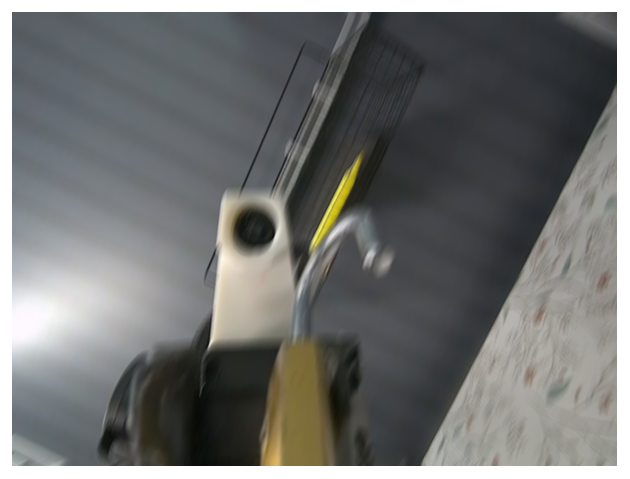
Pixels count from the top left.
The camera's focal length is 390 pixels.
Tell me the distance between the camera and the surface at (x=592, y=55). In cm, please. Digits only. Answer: 63.1
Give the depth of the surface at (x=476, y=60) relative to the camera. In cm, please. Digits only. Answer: 63.1
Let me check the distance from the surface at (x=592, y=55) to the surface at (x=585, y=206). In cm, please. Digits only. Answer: 26.3
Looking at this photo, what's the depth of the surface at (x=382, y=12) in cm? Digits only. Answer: 62.8
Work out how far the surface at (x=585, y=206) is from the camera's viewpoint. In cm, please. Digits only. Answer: 51.2
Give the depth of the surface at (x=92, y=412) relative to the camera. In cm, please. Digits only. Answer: 65.4
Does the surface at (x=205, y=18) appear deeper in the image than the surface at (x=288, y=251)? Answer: Yes.
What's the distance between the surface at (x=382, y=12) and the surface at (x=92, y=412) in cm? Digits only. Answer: 77.8
